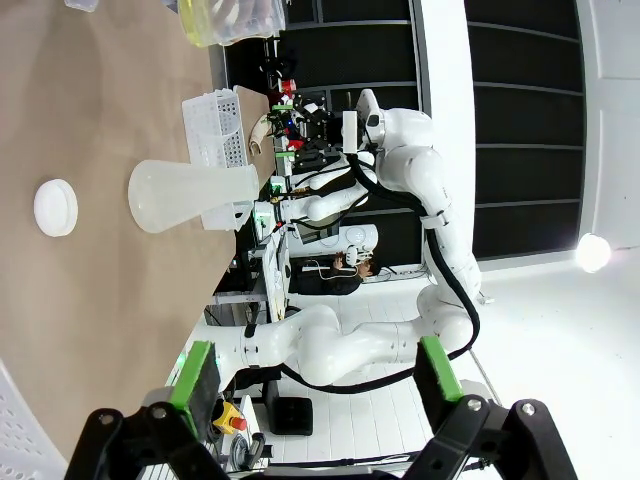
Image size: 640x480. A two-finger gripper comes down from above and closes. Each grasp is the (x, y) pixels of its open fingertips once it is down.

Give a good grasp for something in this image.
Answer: [[49, 170], [60, 246]]

